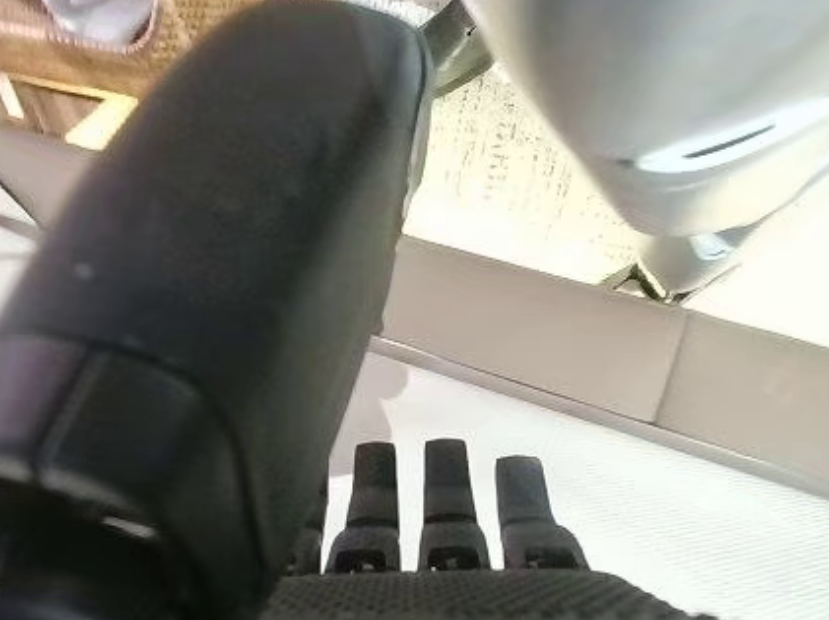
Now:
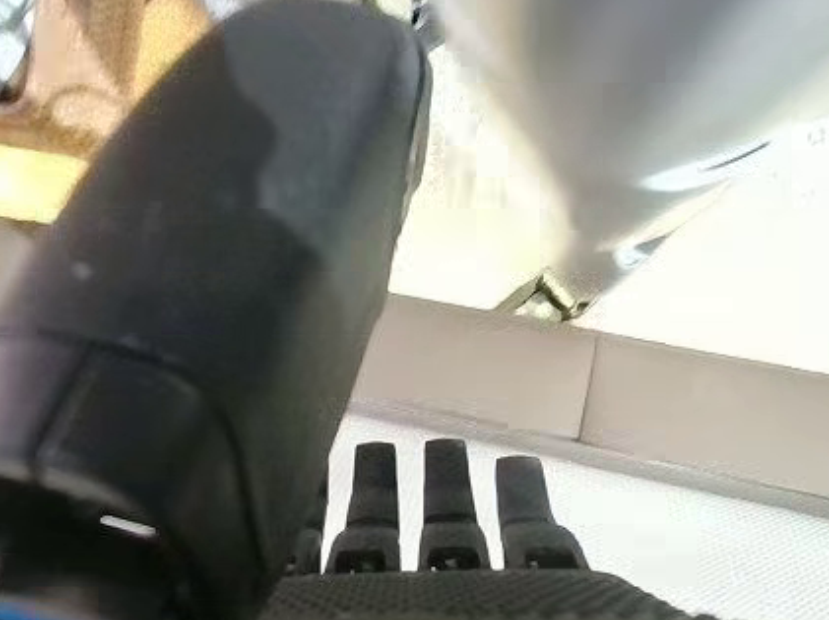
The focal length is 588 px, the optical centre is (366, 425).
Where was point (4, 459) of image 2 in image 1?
on the gripper
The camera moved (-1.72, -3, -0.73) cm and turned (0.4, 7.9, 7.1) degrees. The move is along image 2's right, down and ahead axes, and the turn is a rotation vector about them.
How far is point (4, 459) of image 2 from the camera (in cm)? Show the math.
In image 1: it moves with the camera, so can't triangulate
Depth ≈ 4.9 cm
